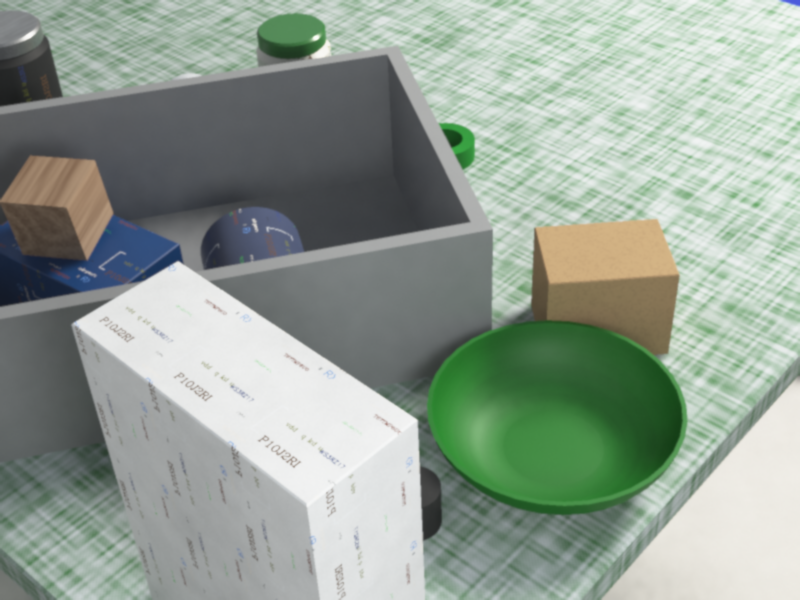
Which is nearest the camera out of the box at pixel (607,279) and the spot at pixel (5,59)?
the box at pixel (607,279)
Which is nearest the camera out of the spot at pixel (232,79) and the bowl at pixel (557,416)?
the bowl at pixel (557,416)
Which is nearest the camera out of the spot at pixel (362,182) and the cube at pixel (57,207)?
the cube at pixel (57,207)
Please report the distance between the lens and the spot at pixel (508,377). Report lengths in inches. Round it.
32 inches
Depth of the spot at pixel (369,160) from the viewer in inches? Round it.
40 inches
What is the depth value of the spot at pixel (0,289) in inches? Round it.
35 inches
